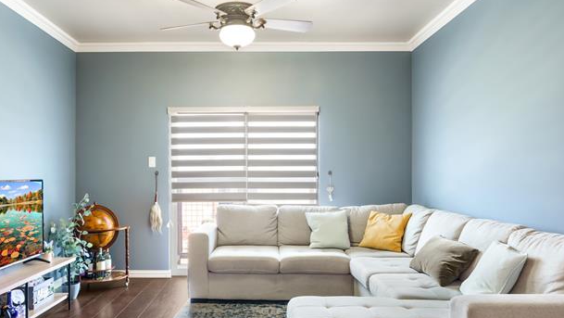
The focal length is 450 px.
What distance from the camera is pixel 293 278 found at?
396 centimetres

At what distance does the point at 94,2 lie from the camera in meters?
3.91

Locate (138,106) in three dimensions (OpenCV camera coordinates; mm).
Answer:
(-1641, -596, 5141)

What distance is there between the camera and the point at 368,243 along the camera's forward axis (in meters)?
4.29

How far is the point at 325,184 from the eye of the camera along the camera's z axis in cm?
518

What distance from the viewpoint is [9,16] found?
3.78 m

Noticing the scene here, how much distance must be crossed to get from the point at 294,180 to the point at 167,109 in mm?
1662

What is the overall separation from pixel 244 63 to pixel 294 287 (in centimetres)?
259

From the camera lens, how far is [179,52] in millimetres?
5166

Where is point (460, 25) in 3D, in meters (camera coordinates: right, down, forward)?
(1.54, -1.15, 4.09)

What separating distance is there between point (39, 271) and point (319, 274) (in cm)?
224

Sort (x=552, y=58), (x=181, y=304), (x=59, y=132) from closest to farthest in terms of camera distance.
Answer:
(x=552, y=58) < (x=181, y=304) < (x=59, y=132)

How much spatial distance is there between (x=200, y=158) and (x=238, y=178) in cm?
50

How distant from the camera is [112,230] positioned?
4591 mm

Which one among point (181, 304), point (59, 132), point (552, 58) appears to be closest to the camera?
point (552, 58)

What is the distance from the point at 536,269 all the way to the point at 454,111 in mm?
2118

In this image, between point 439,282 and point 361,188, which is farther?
point 361,188

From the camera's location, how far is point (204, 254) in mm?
3964

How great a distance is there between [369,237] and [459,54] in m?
1.82

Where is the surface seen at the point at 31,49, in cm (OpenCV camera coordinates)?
(-231, -100, 413)

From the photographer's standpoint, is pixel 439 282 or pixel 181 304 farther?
pixel 181 304

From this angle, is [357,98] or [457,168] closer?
[457,168]

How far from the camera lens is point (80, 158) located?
5.09 m
